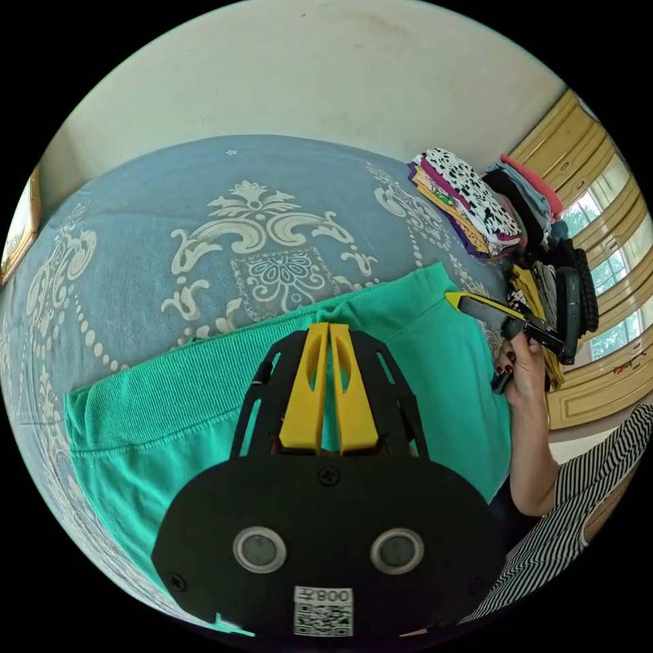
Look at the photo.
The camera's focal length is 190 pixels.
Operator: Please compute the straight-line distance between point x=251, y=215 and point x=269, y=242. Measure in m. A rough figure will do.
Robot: Best guess: 0.08 m.
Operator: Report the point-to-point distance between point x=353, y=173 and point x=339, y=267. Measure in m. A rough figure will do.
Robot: About 0.48 m apart.
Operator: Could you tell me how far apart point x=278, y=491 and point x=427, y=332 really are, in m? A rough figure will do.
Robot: My estimate is 0.36 m.
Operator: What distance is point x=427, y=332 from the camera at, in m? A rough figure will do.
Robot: About 0.34 m from the camera.
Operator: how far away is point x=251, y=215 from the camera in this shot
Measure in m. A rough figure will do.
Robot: It's about 0.33 m away.
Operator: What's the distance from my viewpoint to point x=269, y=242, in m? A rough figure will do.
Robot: That's 0.32 m.
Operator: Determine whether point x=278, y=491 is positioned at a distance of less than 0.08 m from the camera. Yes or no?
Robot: Yes
